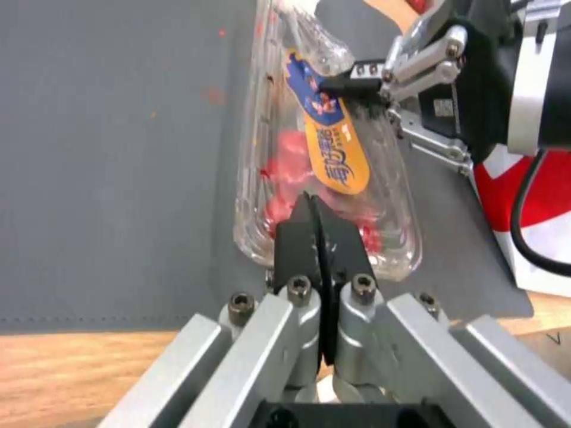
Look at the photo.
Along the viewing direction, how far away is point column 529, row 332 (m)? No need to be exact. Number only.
0.28
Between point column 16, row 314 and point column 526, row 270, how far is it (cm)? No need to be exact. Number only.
39
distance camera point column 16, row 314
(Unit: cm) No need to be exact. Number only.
11
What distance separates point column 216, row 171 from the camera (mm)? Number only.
176
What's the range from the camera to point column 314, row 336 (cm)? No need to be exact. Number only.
9
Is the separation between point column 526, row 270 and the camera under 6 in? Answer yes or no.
no
